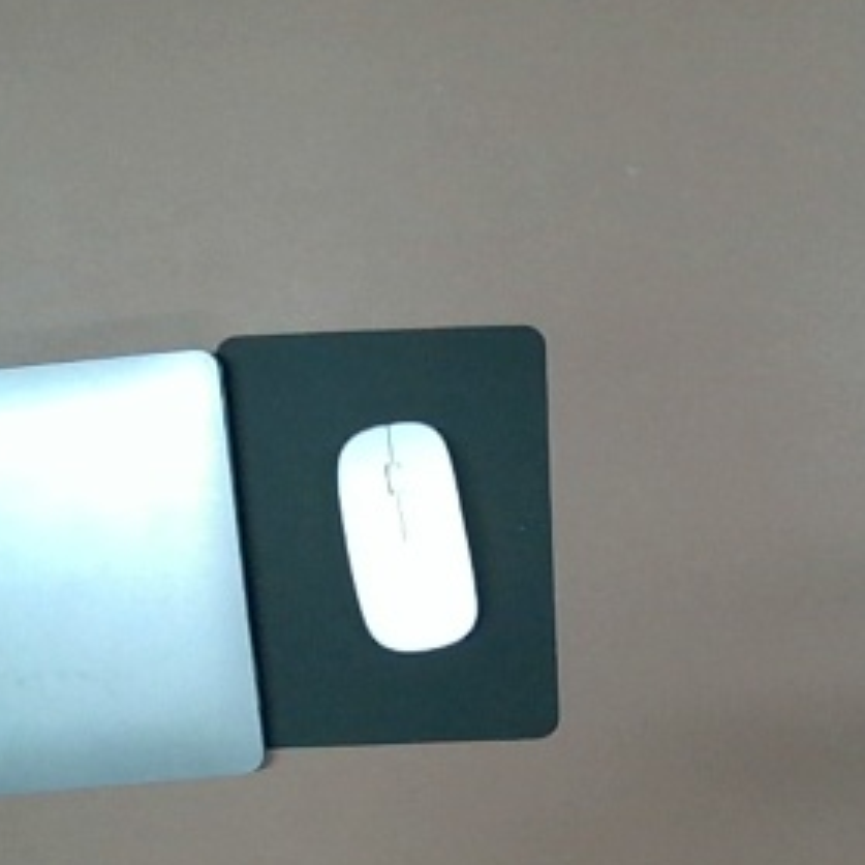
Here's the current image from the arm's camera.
Q1. For the mouse, is its width over 90 mm? (yes/no)
A1. no

Q2. Next: overall length of the mouse.
A2. 112 mm

Q3. distance camera the mouse
A3. 588 mm

